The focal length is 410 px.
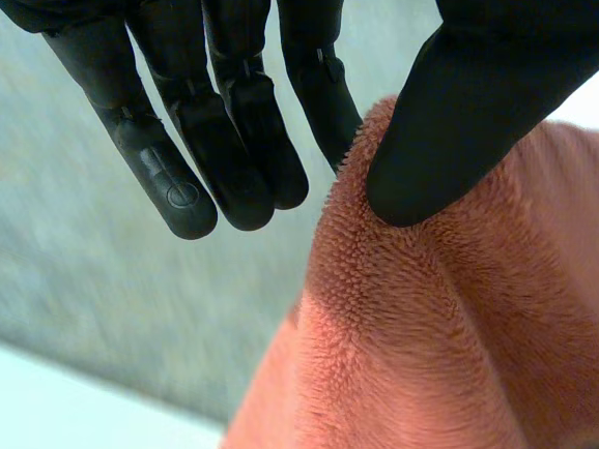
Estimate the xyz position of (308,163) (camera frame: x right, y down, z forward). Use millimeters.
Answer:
(11, -75, 509)

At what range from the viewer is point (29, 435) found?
374mm

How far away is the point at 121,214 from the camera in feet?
1.505

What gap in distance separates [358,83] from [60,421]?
50.5cm

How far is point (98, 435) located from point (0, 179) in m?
0.287

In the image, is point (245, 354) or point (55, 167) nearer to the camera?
point (55, 167)

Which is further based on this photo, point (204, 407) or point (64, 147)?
point (204, 407)

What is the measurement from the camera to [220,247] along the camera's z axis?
492 millimetres

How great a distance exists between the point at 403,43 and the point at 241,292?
1.238 feet

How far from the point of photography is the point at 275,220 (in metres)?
0.506

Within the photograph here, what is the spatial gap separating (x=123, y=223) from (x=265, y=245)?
0.167 m

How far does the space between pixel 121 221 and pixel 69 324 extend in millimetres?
133

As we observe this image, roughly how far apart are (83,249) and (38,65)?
0.654ft

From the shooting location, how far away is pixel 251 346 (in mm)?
517

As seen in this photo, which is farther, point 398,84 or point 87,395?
point 398,84

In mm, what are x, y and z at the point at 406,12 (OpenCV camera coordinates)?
(136, -269, 521)

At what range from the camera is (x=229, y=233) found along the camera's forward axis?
49.2cm

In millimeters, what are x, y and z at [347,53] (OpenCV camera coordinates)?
(59, -212, 506)

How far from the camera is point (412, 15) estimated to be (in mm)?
524

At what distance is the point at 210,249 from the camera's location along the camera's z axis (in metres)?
0.489

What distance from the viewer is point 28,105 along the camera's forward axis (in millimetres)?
423
